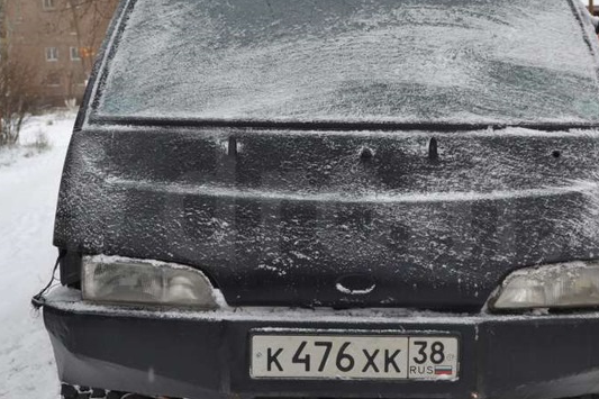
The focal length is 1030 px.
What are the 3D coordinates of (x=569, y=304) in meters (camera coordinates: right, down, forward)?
(0.75, 0.29, 2.82)

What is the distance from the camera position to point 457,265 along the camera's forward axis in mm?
2781

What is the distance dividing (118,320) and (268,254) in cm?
45

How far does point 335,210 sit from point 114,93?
3.17ft

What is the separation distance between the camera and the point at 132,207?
2.92m

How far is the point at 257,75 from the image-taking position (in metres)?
3.36

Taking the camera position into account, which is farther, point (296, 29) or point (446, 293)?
point (296, 29)

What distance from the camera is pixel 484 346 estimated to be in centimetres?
274

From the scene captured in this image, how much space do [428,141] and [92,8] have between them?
12235 millimetres

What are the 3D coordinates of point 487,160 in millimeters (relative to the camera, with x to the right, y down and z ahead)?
(551, -115, 2994)

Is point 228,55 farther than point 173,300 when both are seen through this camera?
Yes

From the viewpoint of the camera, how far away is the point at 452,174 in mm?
2943

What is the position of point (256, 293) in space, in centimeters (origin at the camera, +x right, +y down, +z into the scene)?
(-12, 26, 282)

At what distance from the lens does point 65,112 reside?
4960 cm

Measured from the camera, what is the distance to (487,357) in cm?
275

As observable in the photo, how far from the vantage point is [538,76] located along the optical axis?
3.38 m

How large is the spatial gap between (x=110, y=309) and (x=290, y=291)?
1.66 feet

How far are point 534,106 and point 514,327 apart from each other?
84 cm

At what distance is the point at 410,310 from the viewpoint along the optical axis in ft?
9.16

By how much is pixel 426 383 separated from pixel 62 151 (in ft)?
71.9

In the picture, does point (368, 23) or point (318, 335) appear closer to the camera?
point (318, 335)
